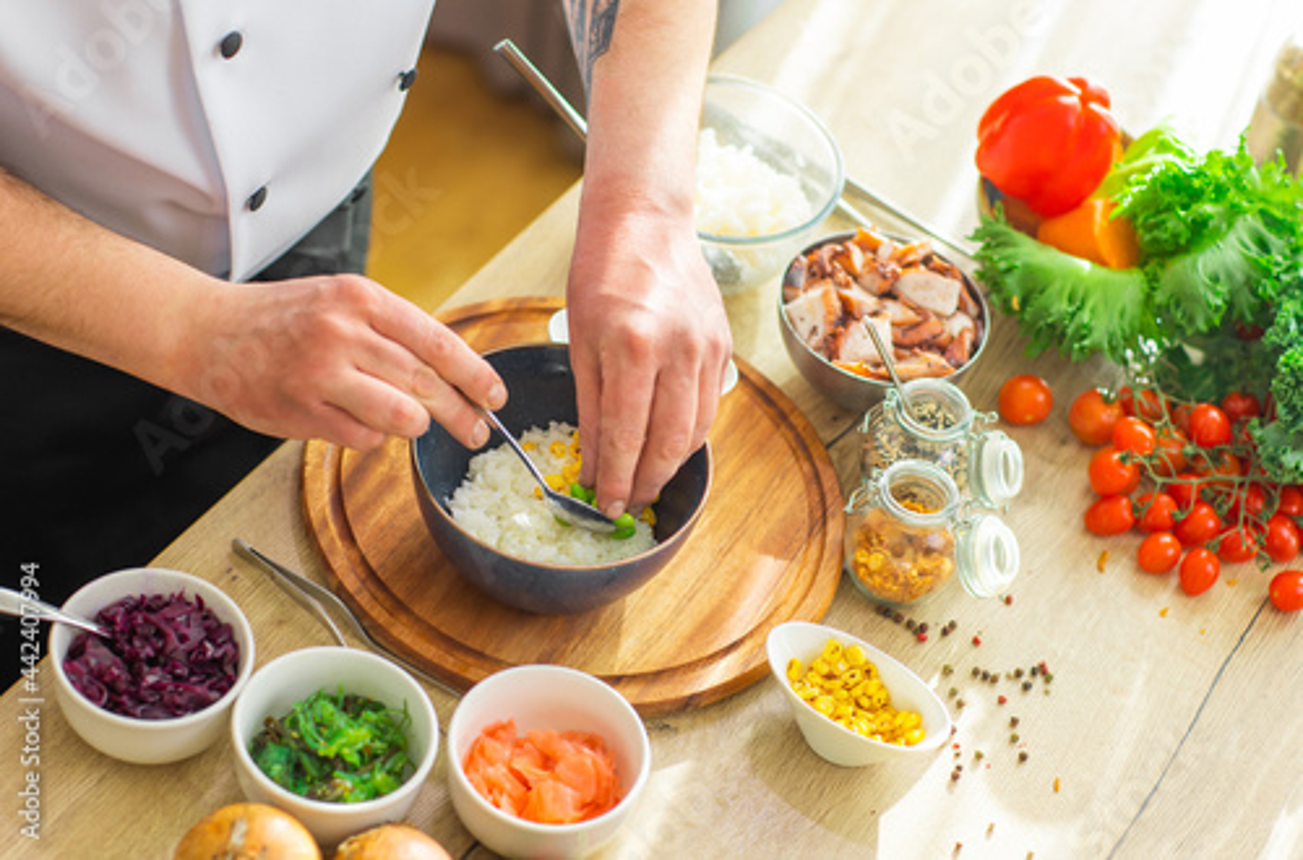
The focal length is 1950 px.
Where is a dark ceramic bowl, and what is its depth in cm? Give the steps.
Location: (517, 574)
Endpoints: (431, 426), (647, 579)
Apparent span = √((647 - 431)² + (579 - 426)²) = 265 px
Real span ≈ 14.7 cm
Distance from the camera = focal length · real span / apparent span = 1950 · 14.7 / 265 = 108.2 cm
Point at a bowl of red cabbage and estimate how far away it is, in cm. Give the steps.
Location: (152, 665)
Endpoints: (74, 728), (233, 600)
Apparent span = √((233 - 74)² + (728 - 600)²) = 204 px
Real span ≈ 10.1 cm
Distance from the camera = focal length · real span / apparent span = 1950 · 10.1 / 204 = 96.5 cm
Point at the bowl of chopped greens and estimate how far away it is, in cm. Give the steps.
Location: (334, 738)
Endpoints: (233, 720), (433, 759)
Apparent span = √((433 - 233)² + (759 - 720)²) = 204 px
Real span ≈ 10.0 cm
Distance from the camera = focal length · real span / apparent span = 1950 · 10.0 / 204 = 95.6 cm
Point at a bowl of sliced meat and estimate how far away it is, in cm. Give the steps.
Location: (884, 303)
Endpoints: (780, 311), (988, 319)
Apparent span = √((988 - 780)² + (319 - 311)²) = 208 px
Real span ≈ 12.7 cm
Distance from the camera = focal length · real span / apparent span = 1950 · 12.7 / 208 = 119.1 cm
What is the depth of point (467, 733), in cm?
97.6
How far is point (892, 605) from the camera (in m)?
1.111
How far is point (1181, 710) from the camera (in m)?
1.096
